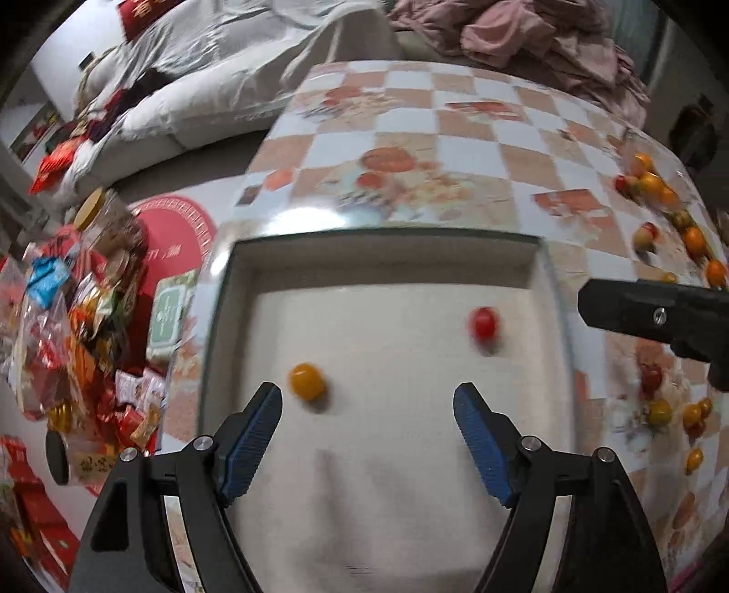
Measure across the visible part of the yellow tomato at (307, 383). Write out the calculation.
True span ≈ 2.1 cm
Endpoints: (292, 393), (323, 374)
Apparent span = sqrt((323 - 292)^2 + (393 - 374)^2) = 36 px
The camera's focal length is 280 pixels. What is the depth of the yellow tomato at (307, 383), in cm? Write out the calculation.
Depth = focal length * true span / apparent span = 280 * 2.1 / 36 = 16.3 cm
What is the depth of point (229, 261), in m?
0.17
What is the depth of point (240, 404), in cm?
16.3
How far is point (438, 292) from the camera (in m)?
0.18
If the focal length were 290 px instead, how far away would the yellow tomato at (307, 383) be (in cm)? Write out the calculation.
Depth = focal length * true span / apparent span = 290 * 2.1 / 36 = 16.9 cm
